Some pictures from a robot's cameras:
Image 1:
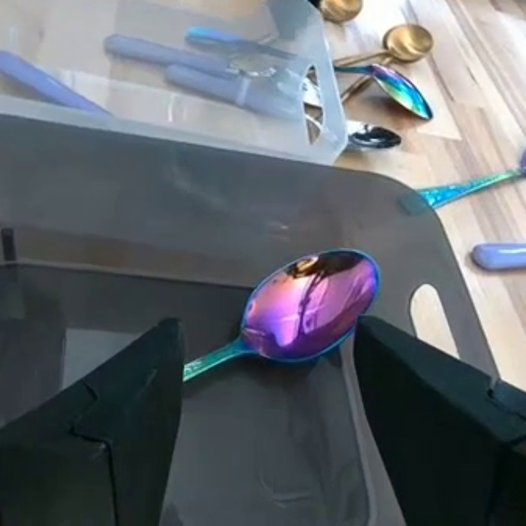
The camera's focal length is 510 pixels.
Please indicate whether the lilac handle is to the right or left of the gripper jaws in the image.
Right.
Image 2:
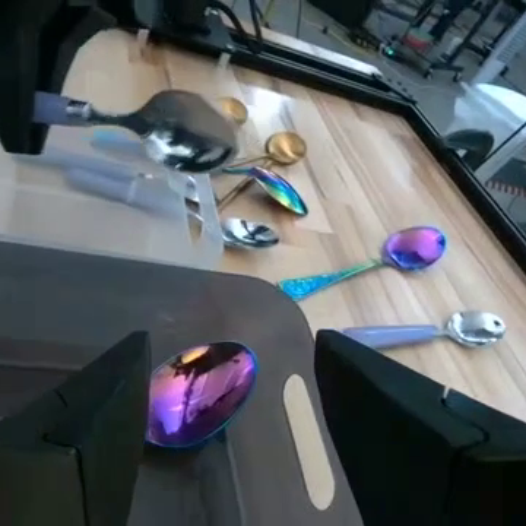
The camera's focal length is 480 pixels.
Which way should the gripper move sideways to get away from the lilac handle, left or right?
Left.
